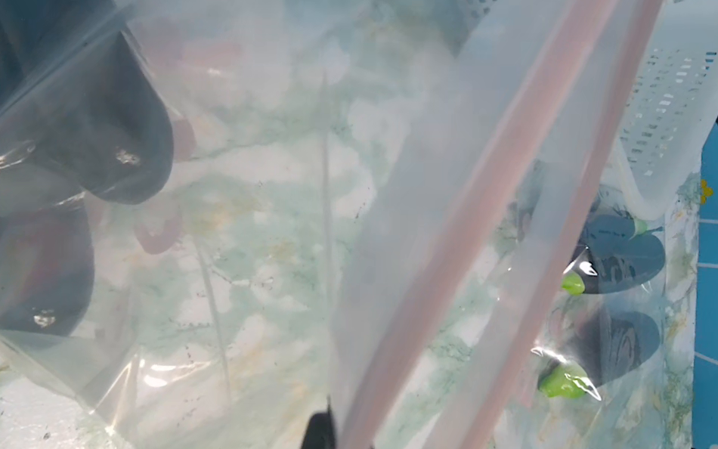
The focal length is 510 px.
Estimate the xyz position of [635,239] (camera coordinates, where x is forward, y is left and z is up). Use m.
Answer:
(0.517, -0.265, -0.010)

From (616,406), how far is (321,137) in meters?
0.452

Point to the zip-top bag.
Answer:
(481, 166)

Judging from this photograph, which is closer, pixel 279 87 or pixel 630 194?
pixel 279 87

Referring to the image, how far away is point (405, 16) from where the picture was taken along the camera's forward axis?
352mm

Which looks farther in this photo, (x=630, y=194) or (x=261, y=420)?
(x=630, y=194)

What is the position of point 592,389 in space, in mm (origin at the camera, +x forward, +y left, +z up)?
(486, -204, -132)

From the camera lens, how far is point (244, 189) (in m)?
0.290

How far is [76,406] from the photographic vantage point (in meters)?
0.248

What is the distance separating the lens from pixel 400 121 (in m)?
0.359

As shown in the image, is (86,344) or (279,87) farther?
(279,87)

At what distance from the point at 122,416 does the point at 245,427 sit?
0.235ft

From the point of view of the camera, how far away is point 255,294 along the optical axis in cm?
30.2

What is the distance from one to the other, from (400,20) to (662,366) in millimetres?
527

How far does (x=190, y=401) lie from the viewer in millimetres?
284

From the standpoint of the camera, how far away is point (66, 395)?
245 mm

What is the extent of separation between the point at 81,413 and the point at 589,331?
0.456 meters

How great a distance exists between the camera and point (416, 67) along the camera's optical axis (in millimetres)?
362
